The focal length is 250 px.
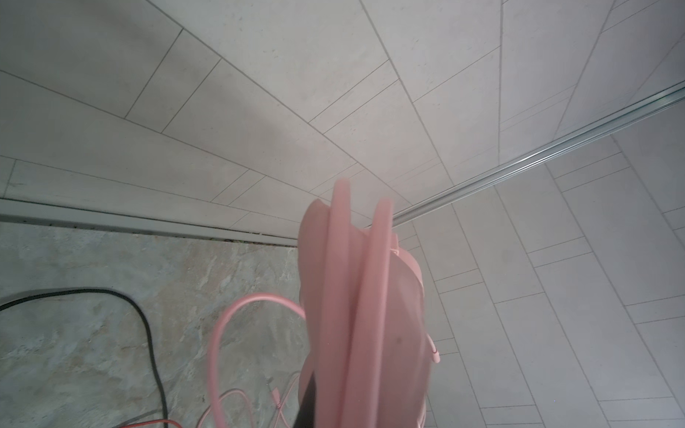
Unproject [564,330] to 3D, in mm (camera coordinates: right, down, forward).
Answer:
(546, 268, 621)

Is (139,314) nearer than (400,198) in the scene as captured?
Yes

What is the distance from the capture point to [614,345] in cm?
57.7

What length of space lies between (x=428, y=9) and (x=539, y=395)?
824mm

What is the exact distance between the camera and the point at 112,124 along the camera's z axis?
274 mm

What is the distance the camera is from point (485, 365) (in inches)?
27.14

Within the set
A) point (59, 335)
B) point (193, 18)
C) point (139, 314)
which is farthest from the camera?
point (139, 314)

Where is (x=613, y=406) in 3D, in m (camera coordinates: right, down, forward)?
(0.605, 0.402, 0.561)

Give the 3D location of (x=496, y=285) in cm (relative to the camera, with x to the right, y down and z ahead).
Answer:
(43.1, 18.9, 70.6)

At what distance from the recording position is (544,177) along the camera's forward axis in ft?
2.253

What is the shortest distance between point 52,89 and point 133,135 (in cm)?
7.4

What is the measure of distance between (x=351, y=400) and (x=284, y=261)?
2.174 feet

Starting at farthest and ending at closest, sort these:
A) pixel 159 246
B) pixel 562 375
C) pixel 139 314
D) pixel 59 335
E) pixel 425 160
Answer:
pixel 562 375
pixel 425 160
pixel 159 246
pixel 139 314
pixel 59 335

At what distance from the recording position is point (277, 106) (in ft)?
1.057

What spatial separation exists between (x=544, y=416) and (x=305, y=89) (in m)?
0.874

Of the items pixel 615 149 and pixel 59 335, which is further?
pixel 615 149

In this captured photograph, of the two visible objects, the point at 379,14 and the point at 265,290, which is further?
the point at 265,290

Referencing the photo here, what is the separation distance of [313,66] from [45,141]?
1.018ft

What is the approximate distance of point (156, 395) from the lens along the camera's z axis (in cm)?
34.2

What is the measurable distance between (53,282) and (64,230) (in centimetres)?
7.1

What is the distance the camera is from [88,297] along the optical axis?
1.056 ft

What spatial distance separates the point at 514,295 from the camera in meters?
0.682

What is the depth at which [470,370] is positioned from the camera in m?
0.704
